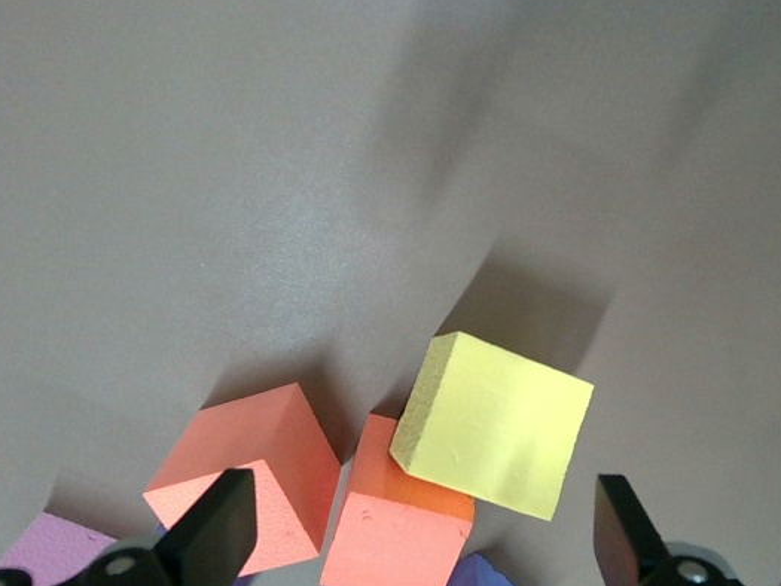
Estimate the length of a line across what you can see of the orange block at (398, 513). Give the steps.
Physical span ≈ 6.0 cm
Endpoints: (343, 498), (469, 533)
Span in pixels = √((469 - 343)² + (533 - 498)²) = 131 px
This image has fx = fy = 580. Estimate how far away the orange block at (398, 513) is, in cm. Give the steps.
Distance from the camera = focal length · physical span / span in pixels = 580 · 6.0 / 131 = 26.6 cm
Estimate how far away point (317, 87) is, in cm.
24.9
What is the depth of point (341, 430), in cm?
31.5
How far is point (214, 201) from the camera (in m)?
0.267
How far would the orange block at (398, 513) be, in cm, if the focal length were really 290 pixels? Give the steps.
Distance from the camera = focal length · physical span / span in pixels = 290 · 6.0 / 131 = 13.3 cm
